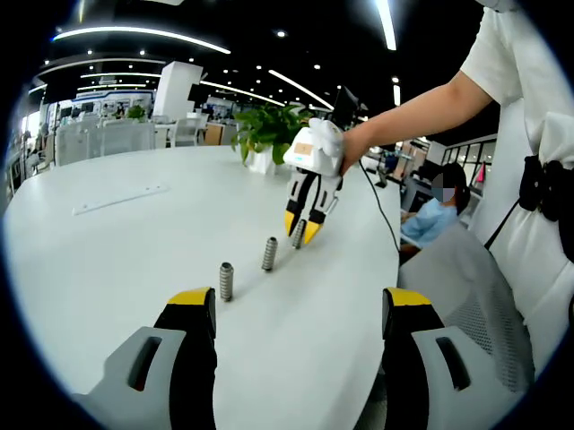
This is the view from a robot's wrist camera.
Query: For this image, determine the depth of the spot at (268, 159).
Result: 72.4 cm
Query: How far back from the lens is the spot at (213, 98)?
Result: 530.1 cm
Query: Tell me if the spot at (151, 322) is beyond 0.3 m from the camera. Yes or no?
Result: no
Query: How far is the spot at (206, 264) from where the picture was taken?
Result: 25.4 cm
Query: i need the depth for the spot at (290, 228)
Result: 34.0 cm
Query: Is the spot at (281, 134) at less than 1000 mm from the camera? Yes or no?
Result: yes
